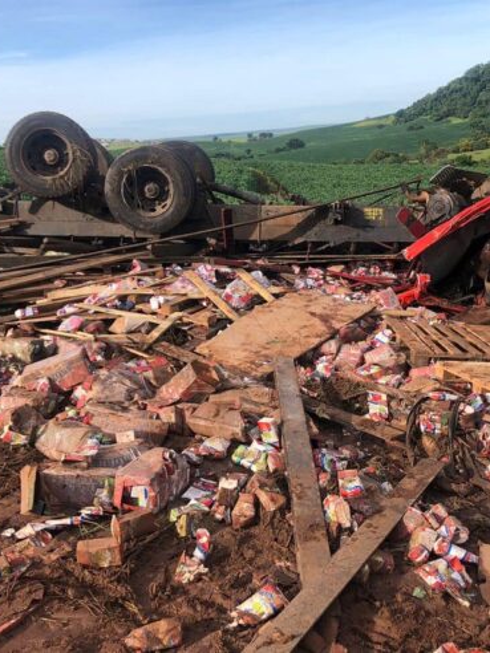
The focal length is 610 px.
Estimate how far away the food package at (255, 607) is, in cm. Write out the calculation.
Edge pixels: (233, 626), (280, 590)
Physical size ≈ 27.3 cm
Size in pixels = √((280 - 233)² + (626 - 590)²) = 59 px
Depth = focal length × physical size / size in pixels = 610 × 27.3 / 59 = 282.3 cm
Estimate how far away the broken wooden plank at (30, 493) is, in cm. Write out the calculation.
Edge pixels: (28, 464), (28, 515)
Physical size ≈ 29.7 cm
Size in pixels = 515 - 464 = 51 px
Depth = focal length × physical size / size in pixels = 610 × 29.7 / 51 = 355.2 cm
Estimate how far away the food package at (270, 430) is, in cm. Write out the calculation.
Edge pixels: (268, 416), (269, 445)
Physical size ≈ 20.0 cm
Size in pixels = √((269 - 268)² + (445 - 416)²) = 29 px
Depth = focal length × physical size / size in pixels = 610 × 20.0 / 29 = 420.7 cm
